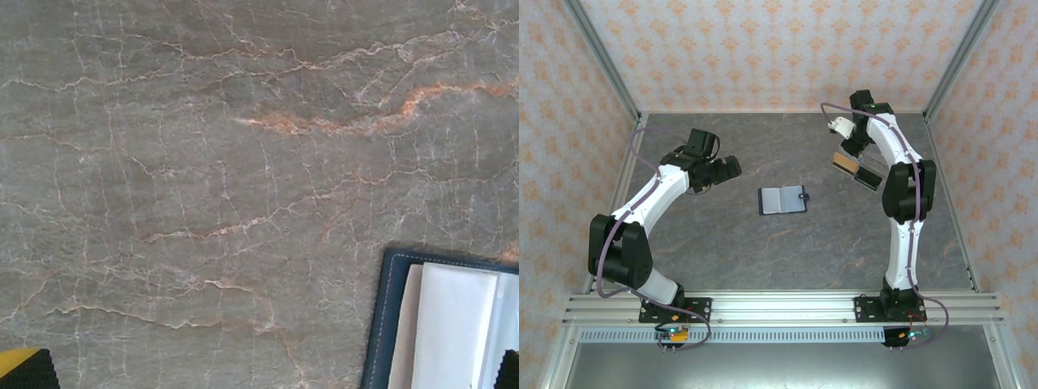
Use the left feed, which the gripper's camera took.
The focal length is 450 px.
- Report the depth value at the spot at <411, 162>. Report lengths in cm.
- about 24.7 cm
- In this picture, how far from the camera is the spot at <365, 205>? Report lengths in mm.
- about 239 mm
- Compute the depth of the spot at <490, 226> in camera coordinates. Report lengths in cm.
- about 26.4 cm
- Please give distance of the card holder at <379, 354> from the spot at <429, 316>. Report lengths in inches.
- about 1.4 in
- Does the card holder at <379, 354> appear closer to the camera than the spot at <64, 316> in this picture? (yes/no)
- no
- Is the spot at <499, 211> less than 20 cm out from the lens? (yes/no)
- no
